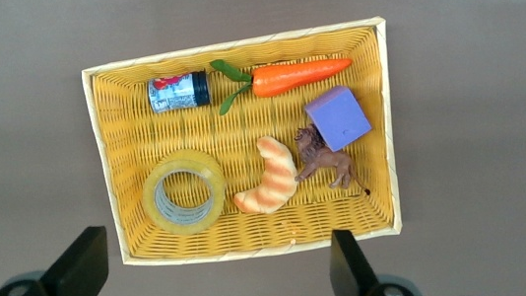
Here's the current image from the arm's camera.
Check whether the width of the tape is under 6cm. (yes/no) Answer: no
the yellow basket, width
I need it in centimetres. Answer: About 38.0cm, judging by the image.
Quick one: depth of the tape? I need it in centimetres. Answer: The tape sits about 53.4cm away.
